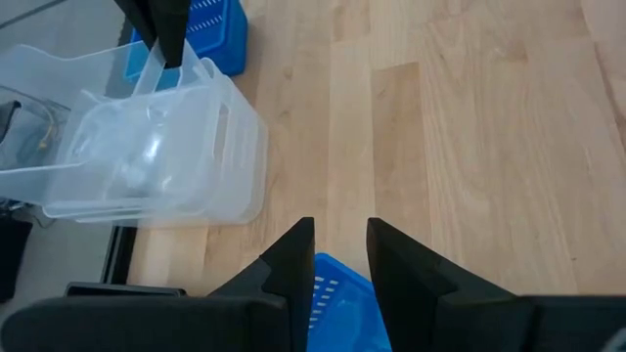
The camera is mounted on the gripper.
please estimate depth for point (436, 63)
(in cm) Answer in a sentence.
From the viewpoint of this photo, point (436, 63) is 30.9 centimetres away.
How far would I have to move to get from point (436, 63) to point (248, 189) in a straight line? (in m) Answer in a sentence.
The direct distance between point (436, 63) and point (248, 189) works out to 0.220 metres.
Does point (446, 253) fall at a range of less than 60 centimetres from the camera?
yep
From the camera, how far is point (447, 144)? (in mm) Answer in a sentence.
The distance between the lens and point (447, 144) is 281 millimetres.
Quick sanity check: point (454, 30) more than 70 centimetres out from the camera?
nope
